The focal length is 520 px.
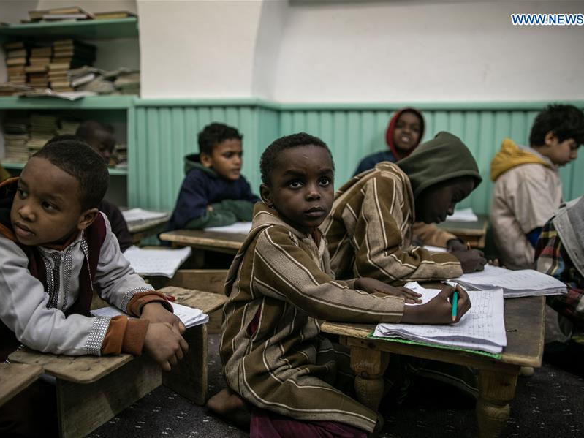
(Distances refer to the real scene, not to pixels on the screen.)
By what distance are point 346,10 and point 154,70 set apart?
157 cm

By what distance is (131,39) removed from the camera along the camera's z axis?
4.49 m

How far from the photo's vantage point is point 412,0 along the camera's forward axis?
3.91 metres

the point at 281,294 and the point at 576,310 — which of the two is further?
the point at 576,310

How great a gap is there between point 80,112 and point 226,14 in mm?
1718

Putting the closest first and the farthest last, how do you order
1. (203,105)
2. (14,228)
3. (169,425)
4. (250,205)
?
(14,228), (169,425), (250,205), (203,105)

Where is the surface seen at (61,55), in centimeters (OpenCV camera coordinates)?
(-190, -135, 430)

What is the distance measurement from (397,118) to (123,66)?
8.00ft

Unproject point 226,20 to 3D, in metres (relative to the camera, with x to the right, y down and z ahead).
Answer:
(-0.47, -1.45, 3.79)

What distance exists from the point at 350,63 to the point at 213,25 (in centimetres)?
109

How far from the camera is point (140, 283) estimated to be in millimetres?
1672

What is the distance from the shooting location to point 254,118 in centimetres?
385

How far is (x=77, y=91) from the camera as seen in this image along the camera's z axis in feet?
14.0

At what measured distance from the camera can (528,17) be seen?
3709 millimetres

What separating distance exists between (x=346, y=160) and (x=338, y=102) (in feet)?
1.57

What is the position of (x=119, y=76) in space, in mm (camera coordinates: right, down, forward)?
(-1421, -1174, 4290)

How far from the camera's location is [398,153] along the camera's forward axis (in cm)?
380

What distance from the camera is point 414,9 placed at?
392cm

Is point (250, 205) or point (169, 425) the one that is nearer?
point (169, 425)

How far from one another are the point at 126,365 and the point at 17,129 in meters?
3.58

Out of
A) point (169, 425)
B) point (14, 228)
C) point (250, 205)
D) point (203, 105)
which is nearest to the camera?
point (14, 228)

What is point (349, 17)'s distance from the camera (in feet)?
13.3

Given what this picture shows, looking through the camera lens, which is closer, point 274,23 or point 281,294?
point 281,294
